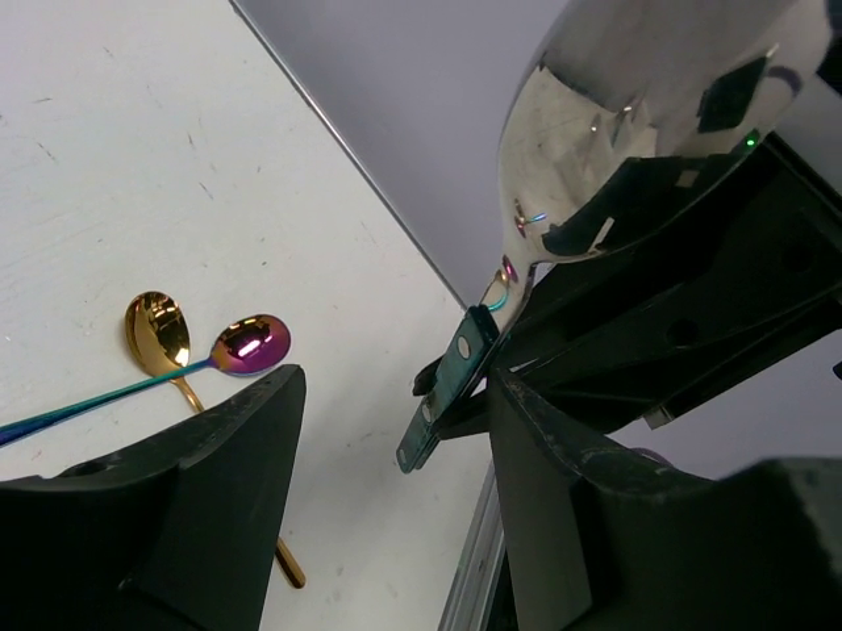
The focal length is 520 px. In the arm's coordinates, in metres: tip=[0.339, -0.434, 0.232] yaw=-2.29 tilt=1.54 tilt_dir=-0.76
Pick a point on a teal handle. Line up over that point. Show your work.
Teal handle: at (33, 426)
Going straight down, the gripper lands at: (392, 378)
Gap right in the image ~ -0.049 m
Gap up in the image ~ 0.034 m (as if seen from straight overhead; perspective puts the point's pixel below the landing spot)
Image right, in the arm's axes = (cos(yaw), sin(yaw)) = (cos(-2.29), sin(-2.29)) = (-0.659, -0.752)
Image up, in the arm's axes = (-sin(yaw), cos(yaw)) = (0.752, -0.659)
Move = gap right * image right + gap up * image up = -0.049 * (-0.659, -0.752) + 0.034 * (0.752, -0.659) = (0.058, 0.014) m
Target = tip + move = (0.339, -0.434) + (0.058, 0.014) = (0.397, -0.420) m
Length of the move = sqrt(0.058**2 + 0.014**2) = 0.060 m
Lined up before the move (within 0.02 m)? 0.060 >= 0.02, so no
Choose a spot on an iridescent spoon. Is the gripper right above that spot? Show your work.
Iridescent spoon: at (253, 345)
Going straight down, the gripper lands at: (392, 378)
Gap right in the image ~ 0.045 m (as if seen from straight overhead; perspective puts the point's pixel left of the landing spot)
Gap up in the image ~ 0.118 m
Image right, in the arm's axes = (cos(yaw), sin(yaw)) = (cos(-2.29), sin(-2.29)) = (-0.659, -0.752)
Image up, in the arm's axes = (-sin(yaw), cos(yaw)) = (0.752, -0.659)
Move = gap right * image right + gap up * image up = 0.045 * (-0.659, -0.752) + 0.118 * (0.752, -0.659) = (0.059, -0.112) m
Target = tip + move = (0.339, -0.434) + (0.059, -0.112) = (0.398, -0.546) m
Length of the move = sqrt(0.059**2 + (-0.112)**2) = 0.127 m
Lined up (within 0.02 m)? 0.127 >= 0.02, so no
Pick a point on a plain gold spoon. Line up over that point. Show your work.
Plain gold spoon: at (155, 327)
Going straight down, the gripper lands at: (392, 378)
Gap right in the image ~ -0.017 m
Gap up in the image ~ 0.100 m
Image right, in the arm's axes = (cos(yaw), sin(yaw)) = (cos(-2.29), sin(-2.29)) = (-0.659, -0.752)
Image up, in the arm's axes = (-sin(yaw), cos(yaw)) = (0.752, -0.659)
Move = gap right * image right + gap up * image up = -0.017 * (-0.659, -0.752) + 0.100 * (0.752, -0.659) = (0.086, -0.053) m
Target = tip + move = (0.339, -0.434) + (0.086, -0.053) = (0.425, -0.487) m
Length of the move = sqrt(0.086**2 + (-0.053)**2) = 0.101 m
Lined up before the move (within 0.02 m)? 0.101 >= 0.02, so no
